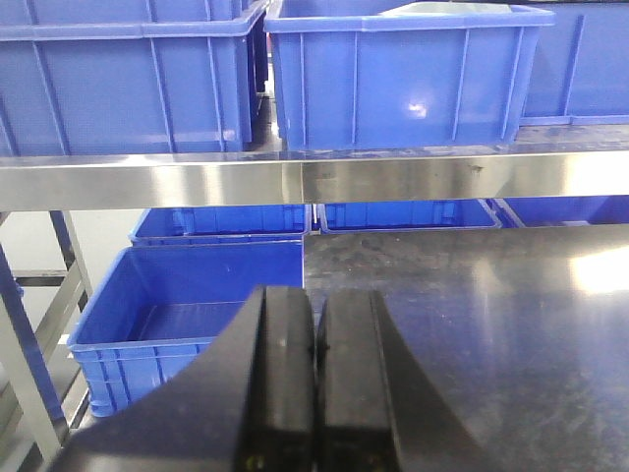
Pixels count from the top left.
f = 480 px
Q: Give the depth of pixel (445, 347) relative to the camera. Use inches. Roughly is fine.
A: Somewhere near 18in.
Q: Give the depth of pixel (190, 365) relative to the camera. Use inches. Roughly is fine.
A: Somewhere near 3in.
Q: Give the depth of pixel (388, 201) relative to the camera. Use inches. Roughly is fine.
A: Somewhere near 24in.
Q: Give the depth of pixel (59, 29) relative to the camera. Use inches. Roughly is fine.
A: Somewhere near 22in.
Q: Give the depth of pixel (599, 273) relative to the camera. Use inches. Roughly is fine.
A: Somewhere near 21in.
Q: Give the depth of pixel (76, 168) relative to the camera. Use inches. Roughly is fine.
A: Somewhere near 23in.
